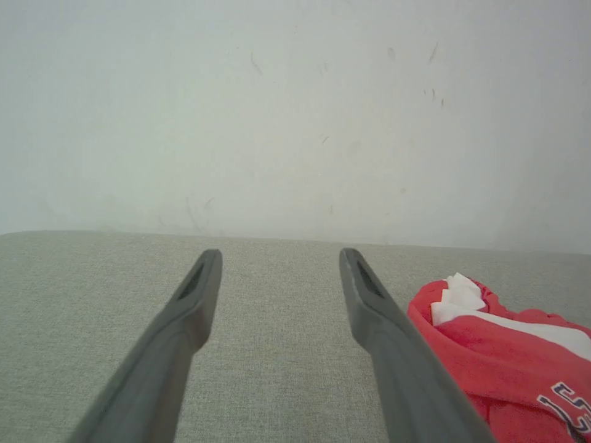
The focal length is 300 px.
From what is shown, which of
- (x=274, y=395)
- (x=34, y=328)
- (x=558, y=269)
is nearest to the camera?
(x=274, y=395)

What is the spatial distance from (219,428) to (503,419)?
0.527 ft

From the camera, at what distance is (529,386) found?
0.150 m

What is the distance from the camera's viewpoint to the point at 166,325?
71 mm

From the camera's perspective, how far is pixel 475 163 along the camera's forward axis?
537mm

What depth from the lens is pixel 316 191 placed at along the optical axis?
1.821 feet

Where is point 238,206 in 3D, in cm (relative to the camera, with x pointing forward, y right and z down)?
(56.7, -10.6, -2.8)

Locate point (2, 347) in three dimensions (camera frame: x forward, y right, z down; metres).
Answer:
(0.234, -0.236, 0.102)

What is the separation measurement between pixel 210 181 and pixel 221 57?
0.204m

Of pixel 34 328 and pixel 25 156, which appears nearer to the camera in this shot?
pixel 34 328

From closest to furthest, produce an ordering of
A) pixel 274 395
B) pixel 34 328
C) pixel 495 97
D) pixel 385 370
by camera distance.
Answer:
pixel 385 370
pixel 274 395
pixel 34 328
pixel 495 97

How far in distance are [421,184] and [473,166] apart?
9.4cm

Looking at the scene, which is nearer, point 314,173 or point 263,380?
point 263,380

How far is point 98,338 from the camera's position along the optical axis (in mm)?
247

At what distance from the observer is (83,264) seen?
1.138 ft

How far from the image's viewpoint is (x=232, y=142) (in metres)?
0.509

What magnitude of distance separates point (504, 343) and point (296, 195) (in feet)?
1.355

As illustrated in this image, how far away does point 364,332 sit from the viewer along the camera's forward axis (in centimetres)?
8.1

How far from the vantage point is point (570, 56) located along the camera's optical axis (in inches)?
17.91

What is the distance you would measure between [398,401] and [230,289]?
0.270 meters

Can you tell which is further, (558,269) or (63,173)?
(63,173)

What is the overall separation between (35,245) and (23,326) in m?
0.181

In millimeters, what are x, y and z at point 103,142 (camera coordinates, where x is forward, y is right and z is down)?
(503, -324, -134)
